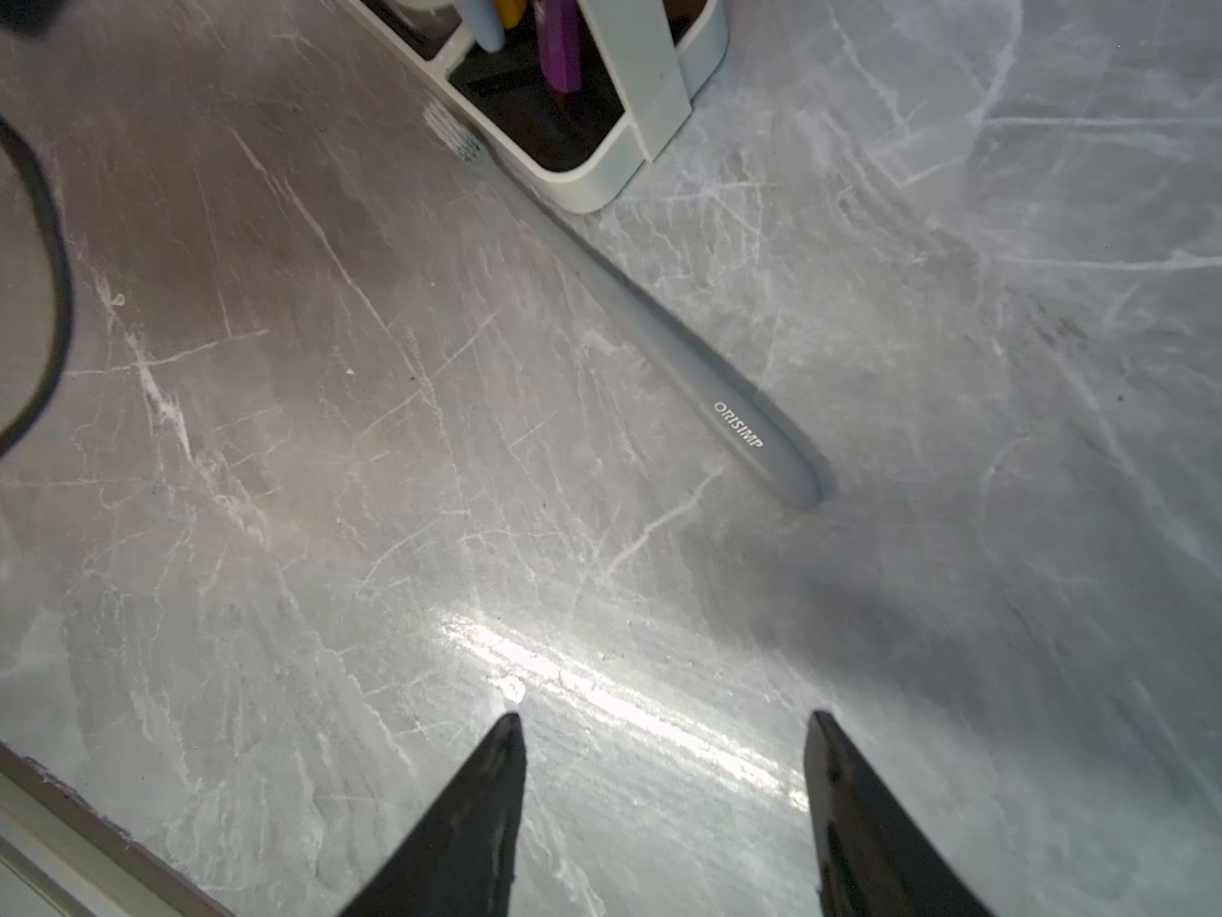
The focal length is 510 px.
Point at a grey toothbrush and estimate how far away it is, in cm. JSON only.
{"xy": [663, 333], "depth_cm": 17.1}
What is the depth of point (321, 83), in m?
0.214
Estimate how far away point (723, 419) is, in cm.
16.5
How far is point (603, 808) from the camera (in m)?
0.167
